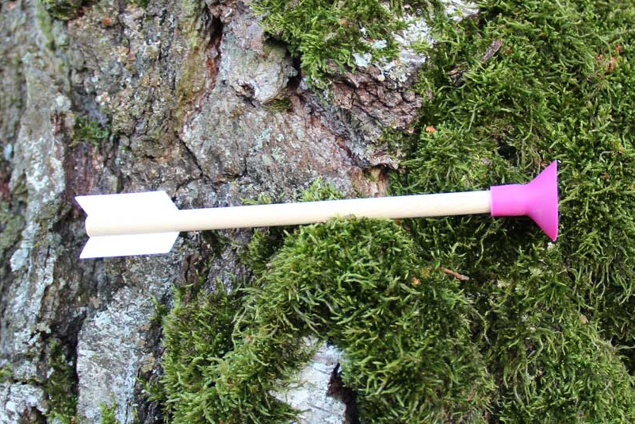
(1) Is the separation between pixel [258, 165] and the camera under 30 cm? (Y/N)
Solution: N
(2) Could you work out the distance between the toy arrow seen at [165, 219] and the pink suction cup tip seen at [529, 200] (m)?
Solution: About 0.220 m
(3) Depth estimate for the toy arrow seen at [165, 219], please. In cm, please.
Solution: About 48.1 cm
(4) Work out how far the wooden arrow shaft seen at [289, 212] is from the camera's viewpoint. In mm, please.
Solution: About 466 mm
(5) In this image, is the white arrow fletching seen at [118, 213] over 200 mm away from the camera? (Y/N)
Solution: Y
